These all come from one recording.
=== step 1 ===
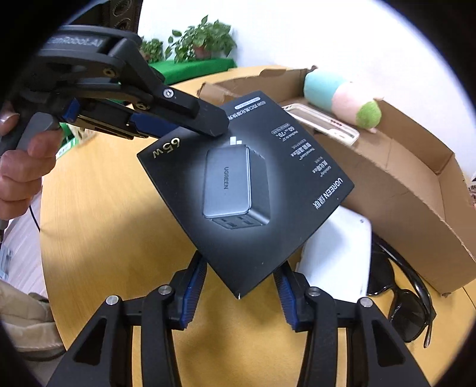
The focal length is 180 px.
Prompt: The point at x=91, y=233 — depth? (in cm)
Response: 19.0cm

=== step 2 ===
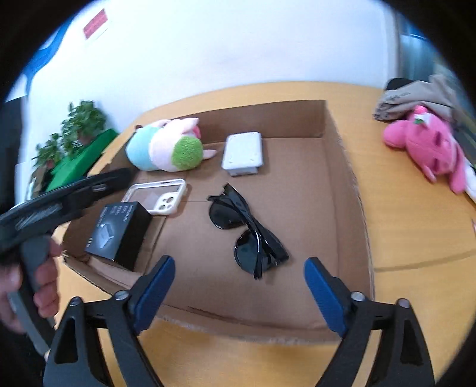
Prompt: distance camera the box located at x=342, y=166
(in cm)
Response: 19.0cm

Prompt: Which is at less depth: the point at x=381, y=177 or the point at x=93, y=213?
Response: The point at x=381, y=177

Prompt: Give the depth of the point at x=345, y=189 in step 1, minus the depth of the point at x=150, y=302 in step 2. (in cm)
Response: 3.0cm

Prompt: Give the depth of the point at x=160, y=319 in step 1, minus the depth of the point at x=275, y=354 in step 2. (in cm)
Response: -8.9cm

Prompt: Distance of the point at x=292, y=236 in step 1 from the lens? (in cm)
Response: 9.1cm

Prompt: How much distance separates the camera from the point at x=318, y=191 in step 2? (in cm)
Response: 25.3cm

